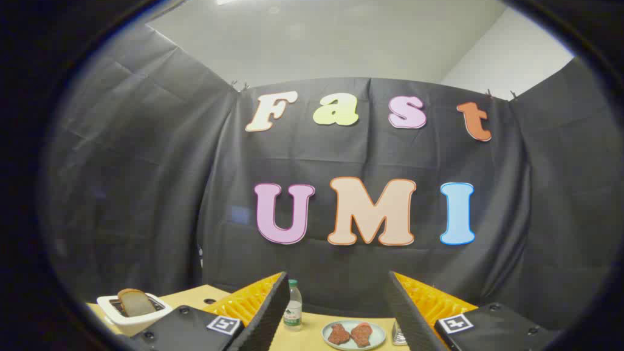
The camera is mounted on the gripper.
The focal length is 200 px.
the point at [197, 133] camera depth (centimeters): 97.7
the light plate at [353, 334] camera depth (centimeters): 41.5
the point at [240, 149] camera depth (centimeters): 105.6
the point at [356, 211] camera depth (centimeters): 79.6
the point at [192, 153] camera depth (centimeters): 93.8
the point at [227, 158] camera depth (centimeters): 104.9
